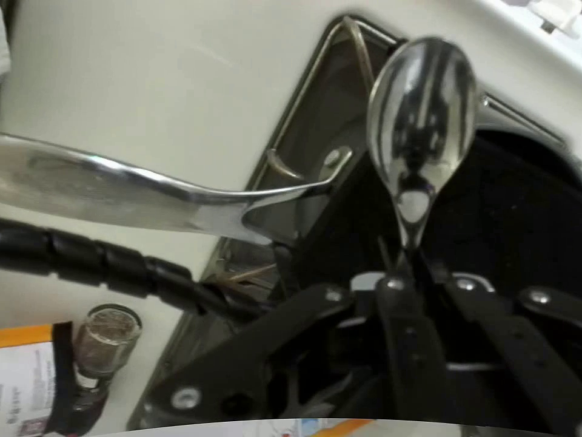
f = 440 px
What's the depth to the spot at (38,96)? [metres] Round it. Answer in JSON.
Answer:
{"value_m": 0.30}
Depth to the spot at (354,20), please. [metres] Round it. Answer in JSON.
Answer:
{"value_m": 0.29}
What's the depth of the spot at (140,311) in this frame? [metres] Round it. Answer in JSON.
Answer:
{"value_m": 0.39}
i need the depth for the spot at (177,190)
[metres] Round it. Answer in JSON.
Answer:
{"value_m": 0.19}
